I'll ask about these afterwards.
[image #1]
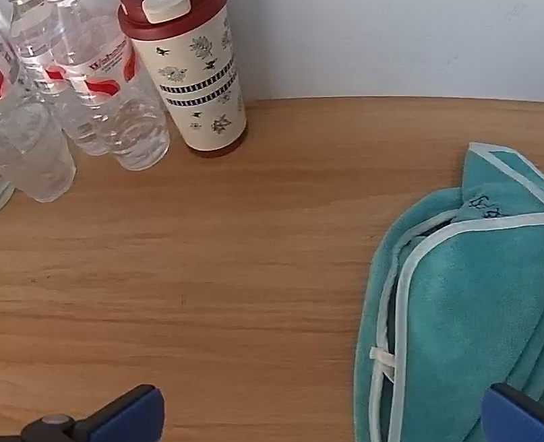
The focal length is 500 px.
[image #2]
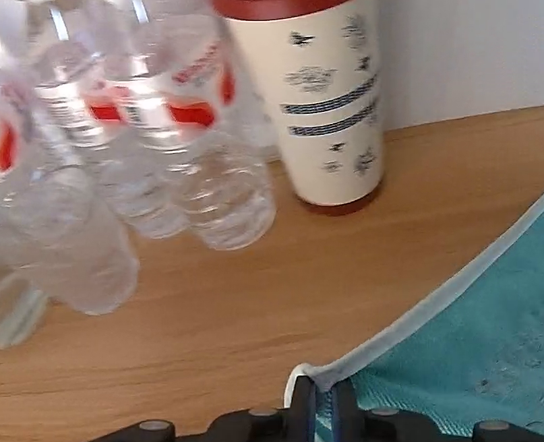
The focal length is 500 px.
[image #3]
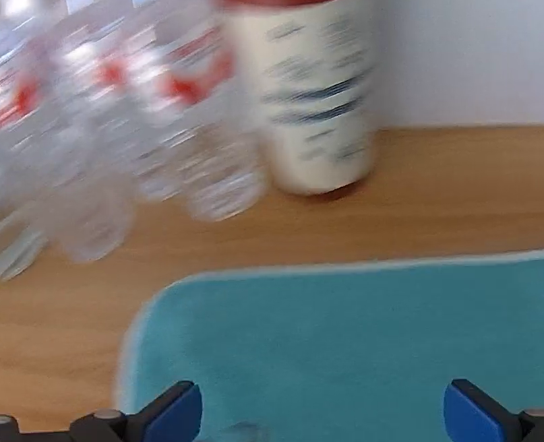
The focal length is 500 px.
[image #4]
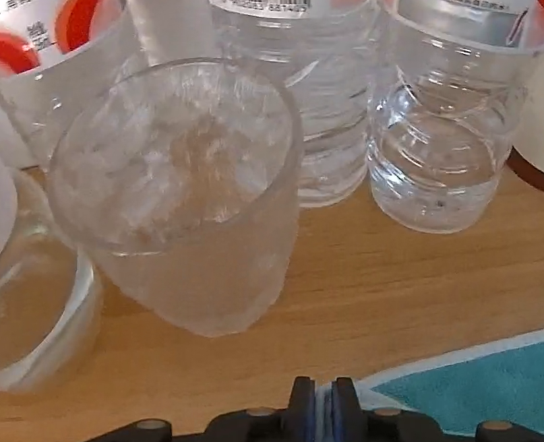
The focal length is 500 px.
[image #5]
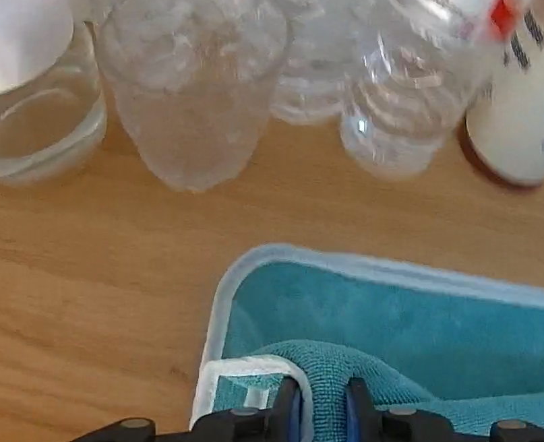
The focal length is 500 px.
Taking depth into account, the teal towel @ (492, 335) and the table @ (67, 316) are 0.21 m apart.
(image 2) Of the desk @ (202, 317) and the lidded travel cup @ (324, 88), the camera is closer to the lidded travel cup.
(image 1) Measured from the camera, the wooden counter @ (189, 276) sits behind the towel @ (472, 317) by 0.12 m.
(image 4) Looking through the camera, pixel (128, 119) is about 0.17 m away.
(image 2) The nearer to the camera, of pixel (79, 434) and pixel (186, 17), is pixel (186, 17).
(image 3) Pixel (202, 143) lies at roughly 0.35 m from the camera.
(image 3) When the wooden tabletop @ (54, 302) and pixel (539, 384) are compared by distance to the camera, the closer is pixel (539, 384).
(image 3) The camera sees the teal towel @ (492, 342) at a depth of 0.28 m.
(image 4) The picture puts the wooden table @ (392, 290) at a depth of 0.22 m.
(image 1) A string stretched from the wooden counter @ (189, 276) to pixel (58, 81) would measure 0.21 m.
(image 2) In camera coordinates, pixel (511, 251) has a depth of 0.28 m.
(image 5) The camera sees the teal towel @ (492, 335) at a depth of 0.23 m.
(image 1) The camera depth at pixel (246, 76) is 0.50 m.
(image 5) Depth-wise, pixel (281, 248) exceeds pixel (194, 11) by 0.04 m.
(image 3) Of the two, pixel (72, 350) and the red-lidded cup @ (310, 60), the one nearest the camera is the red-lidded cup @ (310, 60).
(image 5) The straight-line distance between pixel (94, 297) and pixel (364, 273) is 0.13 m.
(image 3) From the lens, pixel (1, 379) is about 0.35 m away.
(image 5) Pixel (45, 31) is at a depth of 0.19 m.
